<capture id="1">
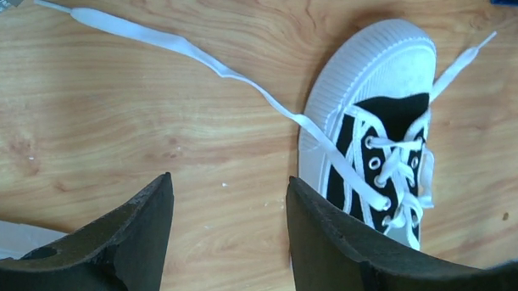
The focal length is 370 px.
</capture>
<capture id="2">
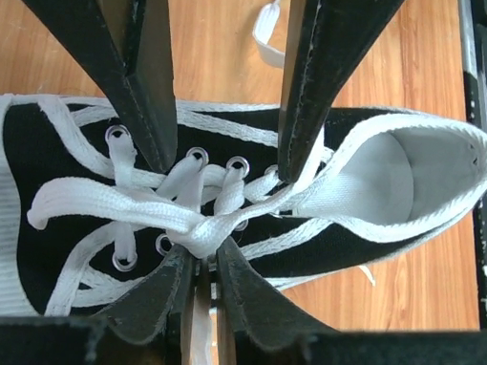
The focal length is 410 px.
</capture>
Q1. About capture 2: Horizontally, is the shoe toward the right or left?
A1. left

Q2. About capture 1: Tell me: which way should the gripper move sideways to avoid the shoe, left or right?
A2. left

